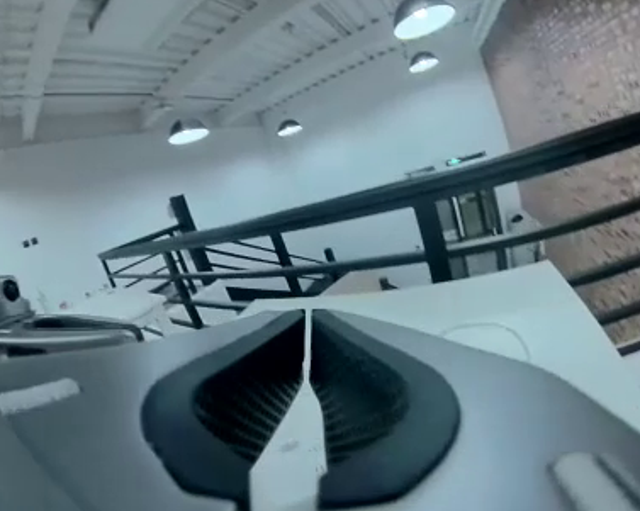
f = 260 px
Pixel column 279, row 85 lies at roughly 3.76 m from the camera.
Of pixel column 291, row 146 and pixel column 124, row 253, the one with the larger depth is pixel column 291, row 146.
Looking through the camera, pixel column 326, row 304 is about 0.70 m away.
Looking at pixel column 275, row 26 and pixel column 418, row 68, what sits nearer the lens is pixel column 275, row 26.
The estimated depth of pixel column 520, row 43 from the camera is 1.90 m.
